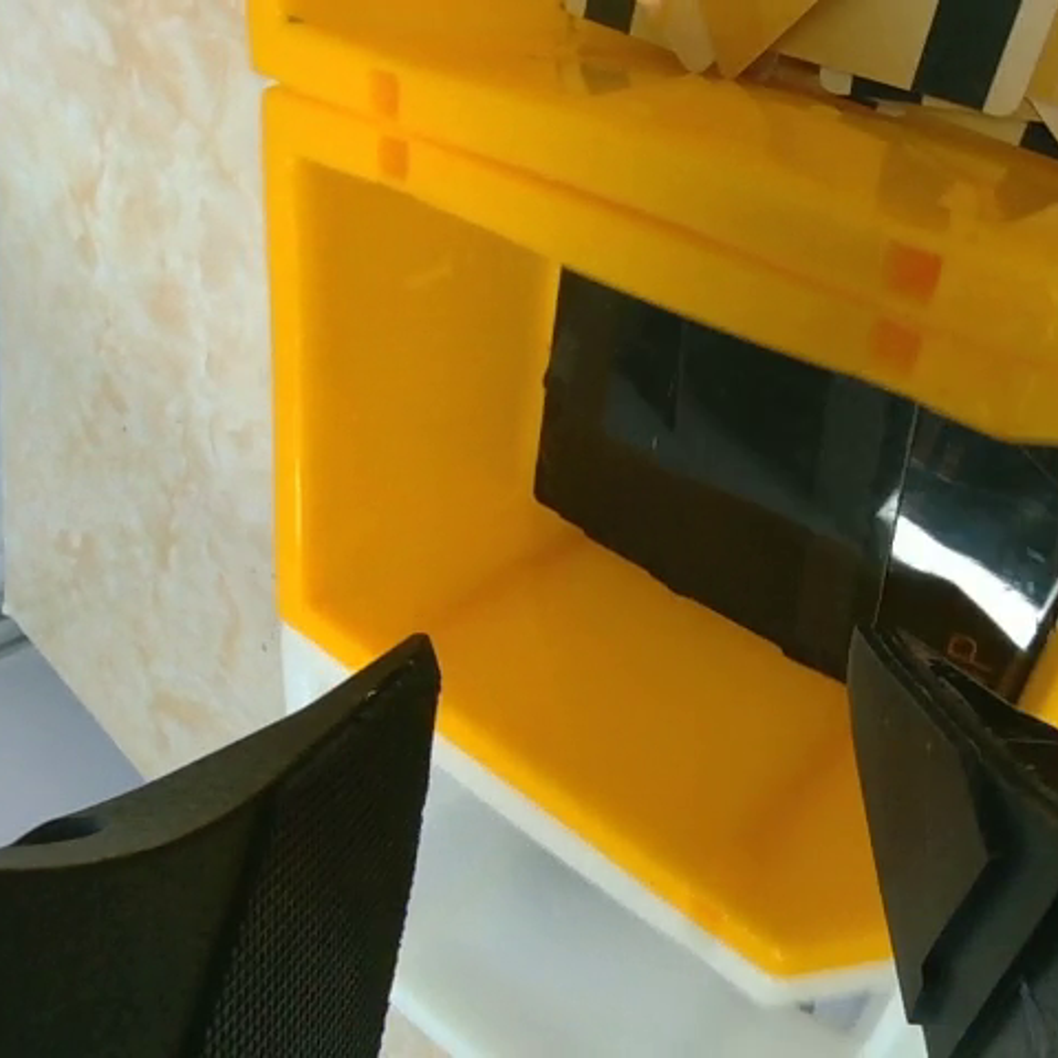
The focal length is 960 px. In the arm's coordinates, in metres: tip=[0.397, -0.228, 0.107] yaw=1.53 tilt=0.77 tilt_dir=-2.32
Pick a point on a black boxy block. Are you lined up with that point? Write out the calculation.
Black boxy block: pixel (743, 474)
Going straight down, the gripper lands at: (864, 508)
Error right in the picture ≈ -0.029 m
Error up in the picture ≈ 0.002 m
Picture right, in the arm's axes = (cos(yaw), sin(yaw)) = (cos(1.53), sin(1.53)) = (0.041, 0.999)
Picture up, in the arm's axes = (-sin(yaw), cos(yaw)) = (-0.999, 0.041)
Move = error right × picture right + error up × picture up = -0.029 × (0.041, 0.999) + 0.002 × (-0.999, 0.041) = (-0.003, -0.029) m
Target = tip + move = (0.397, -0.228) + (-0.003, -0.029) = (0.394, -0.257) m
Distance to move = √((-0.003)² + (-0.029)²) = 0.029 m
Lined up (within 0.02 m)? 0.029 ≥ 0.02, so no
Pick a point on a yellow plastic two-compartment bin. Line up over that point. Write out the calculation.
Yellow plastic two-compartment bin: pixel (369, 441)
Going straight down, the gripper lands at: (864, 508)
Error right in the picture ≈ -0.092 m
Error up in the picture ≈ 0.012 m
Picture right, in the arm's axes = (cos(yaw), sin(yaw)) = (cos(1.53), sin(1.53)) = (0.041, 0.999)
Picture up, in the arm's axes = (-sin(yaw), cos(yaw)) = (-0.999, 0.041)
Move = error right × picture right + error up × picture up = -0.092 × (0.041, 0.999) + 0.012 × (-0.999, 0.041) = (-0.016, -0.091) m
Target = tip + move = (0.397, -0.228) + (-0.016, -0.091) = (0.381, -0.319) m
Distance to move = √((-0.016)² + (-0.091)²) = 0.092 m
Lined up to begin with (within 0.02 m)? 0.092 ≥ 0.02, so no
